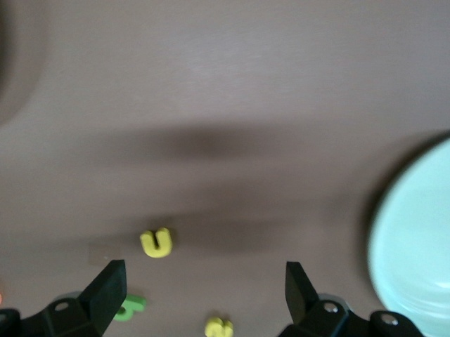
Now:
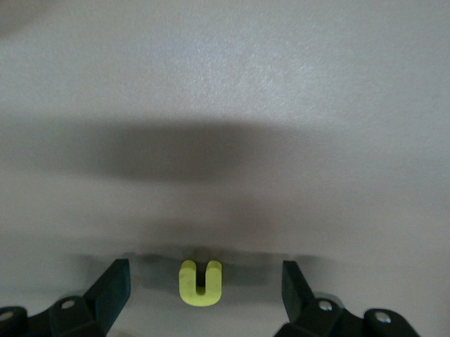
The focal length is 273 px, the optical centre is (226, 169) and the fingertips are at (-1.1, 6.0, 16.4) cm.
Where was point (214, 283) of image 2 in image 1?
[164, 241]
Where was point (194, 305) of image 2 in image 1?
[154, 256]
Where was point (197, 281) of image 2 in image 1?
[153, 241]
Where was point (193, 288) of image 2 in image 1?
[151, 246]
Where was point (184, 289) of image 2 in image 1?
[146, 248]
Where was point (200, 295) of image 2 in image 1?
[157, 250]
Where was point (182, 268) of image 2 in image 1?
[142, 235]
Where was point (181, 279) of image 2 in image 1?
[143, 242]
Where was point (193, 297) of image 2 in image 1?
[153, 251]
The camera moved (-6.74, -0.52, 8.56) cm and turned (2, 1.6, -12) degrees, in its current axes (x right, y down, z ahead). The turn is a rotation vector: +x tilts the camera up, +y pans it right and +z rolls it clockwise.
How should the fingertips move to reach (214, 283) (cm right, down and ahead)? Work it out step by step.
Same point in image 1: (164, 241)
Lens distortion: small
Corrected for the turn = (164, 241) rotated by (-2, -1.6, 12) degrees = (140, 236)
Disparity in x = 140 - 214 = -74 px
Pixels from centre = 140 - 226 = -86 px
Depth = (focal length * move right - pixels from centre * move ahead) / disparity = (273 * (-6.74) - (-86) * 8.56) / (-74) = (-1840.02 - (-736.16)) / (-74) = -1103.86 / (-74) = 14.9 cm
Right of the camera = (x - centre x) * depth / focal length = (214 - 226) * 14.9 / 273 = -0.7 cm
Down from the camera = (y - centre y) * depth / focal length = (283 - 169) * 14.9 / 273 = 6.2 cm
Offset = (right, down, depth) - fingertips = (-0.7, 6.2, 14.9) - (-1.1, 6.0, 16.4) = (0.4, 0.2, -1.5) cm
Between the fingers? yes
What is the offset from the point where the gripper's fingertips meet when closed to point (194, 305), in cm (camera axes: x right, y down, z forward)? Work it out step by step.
Same point in image 1: (154, 256)
Lens distortion: small
Corrected for the turn = (154, 256) rotated by (-2, -1.6, 12) degrees = (127, 249)
Disparity in x = 127 - 194 = -67 px
Pixels from centre = 127 - 226 = -99 px
Depth = (focal length * move right - pixels from centre * move ahead) / disparity = (273 * (-6.74) - (-99) * 8.56) / (-67) = (-1840.02 - (-847.44)) / (-67) = -992.58 / (-67) = 14.8 cm
Right of the camera = (x - centre x) * depth / focal length = (194 - 226) * 14.8 / 273 = -1.7 cm
Down from the camera = (y - centre y) * depth / focal length = (305 - 169) * 14.8 / 273 = 7.4 cm
Offset = (right, down, depth) - fingertips = (-1.7, 7.4, 14.8) - (-1.1, 6.0, 16.4) = (-0.6, 1.4, -1.6) cm
Between the fingers? maybe
